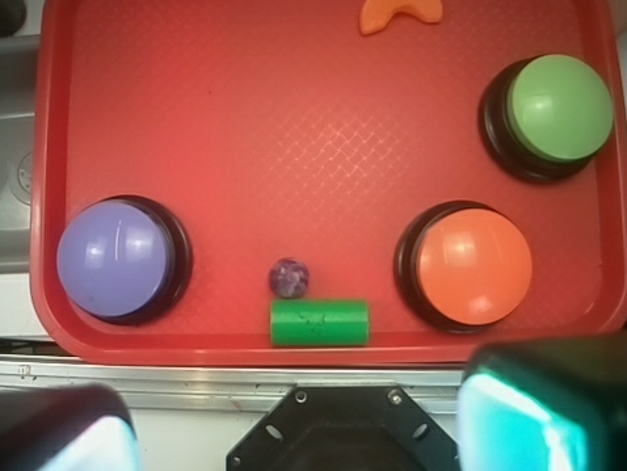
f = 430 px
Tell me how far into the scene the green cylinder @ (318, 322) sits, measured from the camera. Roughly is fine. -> 26 cm
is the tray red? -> yes, the tray is red.
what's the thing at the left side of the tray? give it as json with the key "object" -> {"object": "purple dome button with a black base"}
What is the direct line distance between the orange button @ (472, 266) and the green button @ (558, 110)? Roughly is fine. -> 12 cm
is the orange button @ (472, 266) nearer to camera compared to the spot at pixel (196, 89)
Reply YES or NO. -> YES
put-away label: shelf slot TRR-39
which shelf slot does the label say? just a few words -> slot TRR-39
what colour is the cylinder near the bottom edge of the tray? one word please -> green
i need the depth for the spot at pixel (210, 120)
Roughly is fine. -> 30 cm
